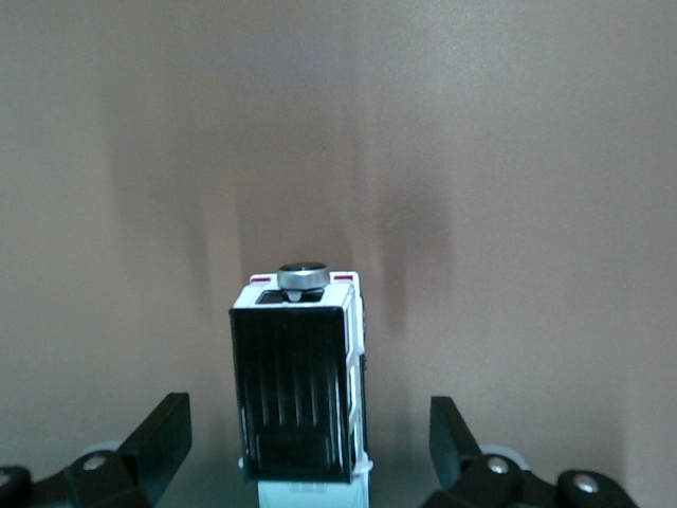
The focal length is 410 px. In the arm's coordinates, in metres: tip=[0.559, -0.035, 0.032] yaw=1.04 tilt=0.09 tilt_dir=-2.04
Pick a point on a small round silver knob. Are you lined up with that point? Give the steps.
Small round silver knob: pixel (304, 278)
Going straight down, the gripper lands at: (314, 404)
Error right in the image ≈ -0.001 m
Error up in the image ≈ 0.054 m
Image right, in the arm's axes = (cos(yaw), sin(yaw)) = (cos(1.04), sin(1.04)) = (0.506, 0.862)
Image up, in the arm's axes = (-sin(yaw), cos(yaw)) = (-0.862, 0.506)
Move = error right × image right + error up × image up = -0.001 × (0.506, 0.862) + 0.054 × (-0.862, 0.506) = (-0.047, 0.026) m
New position = tip + move = (0.559, -0.035) + (-0.047, 0.026) = (0.512, -0.009) m
Distance to move = √((-0.047)² + 0.026²) = 0.054 m
Lined up (within 0.02 m)? 0.054 ≥ 0.02, so no
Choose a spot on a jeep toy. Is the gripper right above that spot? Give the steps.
Jeep toy: pixel (302, 381)
Going straight down, the gripper lands at: (314, 404)
Error right in the image ≈ 0.000 m
Error up in the image ≈ 0.022 m
Image right, in the arm's axes = (cos(yaw), sin(yaw)) = (cos(1.04), sin(1.04)) = (0.506, 0.862)
Image up, in the arm's axes = (-sin(yaw), cos(yaw)) = (-0.862, 0.506)
Move = error right × image right + error up × image up = 0.000 × (0.506, 0.862) + 0.022 × (-0.862, 0.506) = (-0.019, 0.011) m
New position = tip + move = (0.559, -0.035) + (-0.019, 0.011) = (0.540, -0.024) m
Distance to move = √((-0.019)² + 0.011²) = 0.022 m
Lined up (within 0.02 m)? 0.022 ≥ 0.02, so no
